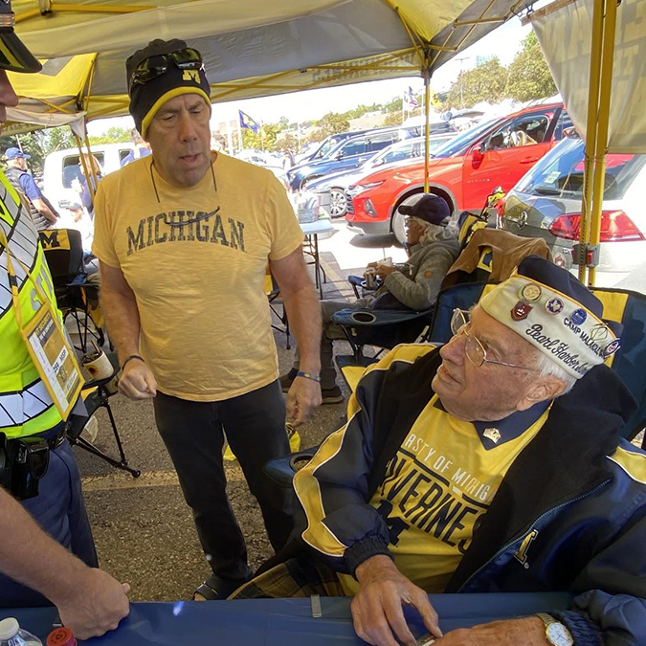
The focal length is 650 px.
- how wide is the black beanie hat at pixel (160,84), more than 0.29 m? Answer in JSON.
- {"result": false}
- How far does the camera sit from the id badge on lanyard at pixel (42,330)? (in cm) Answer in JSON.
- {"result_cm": 91.2}
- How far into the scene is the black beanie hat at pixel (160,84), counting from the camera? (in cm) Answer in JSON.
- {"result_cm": 131.6}
